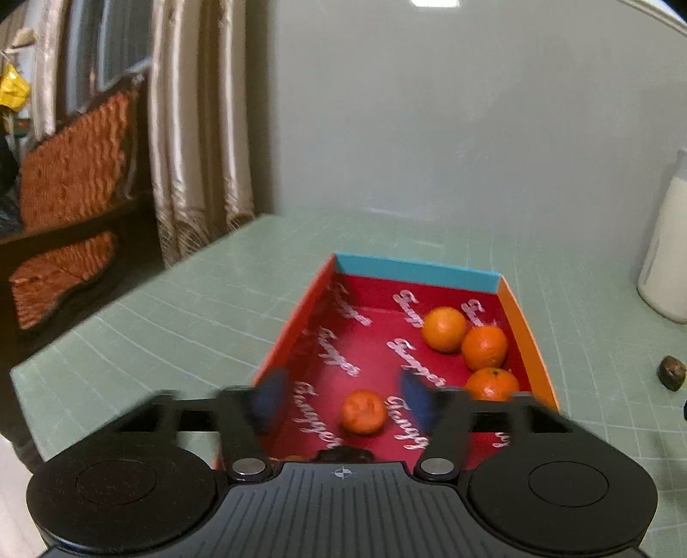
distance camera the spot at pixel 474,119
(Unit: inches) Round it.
17 inches

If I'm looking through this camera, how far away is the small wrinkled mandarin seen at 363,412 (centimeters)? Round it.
19 centimeters

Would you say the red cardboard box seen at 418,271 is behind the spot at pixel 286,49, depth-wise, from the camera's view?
No

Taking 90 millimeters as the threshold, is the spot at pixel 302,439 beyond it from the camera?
Yes

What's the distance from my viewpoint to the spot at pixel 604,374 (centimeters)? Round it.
23 centimeters

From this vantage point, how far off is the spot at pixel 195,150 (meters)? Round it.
0.52 meters

